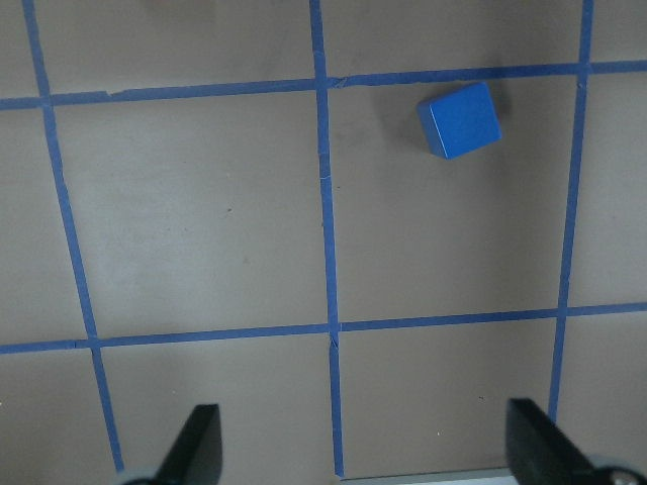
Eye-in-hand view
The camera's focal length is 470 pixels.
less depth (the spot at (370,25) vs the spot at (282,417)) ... the spot at (370,25)
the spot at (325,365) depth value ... 49.7 cm
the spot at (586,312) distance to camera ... 49.0 cm
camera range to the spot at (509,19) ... 41.0 cm
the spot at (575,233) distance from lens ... 46.6 cm
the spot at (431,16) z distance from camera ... 40.7 cm
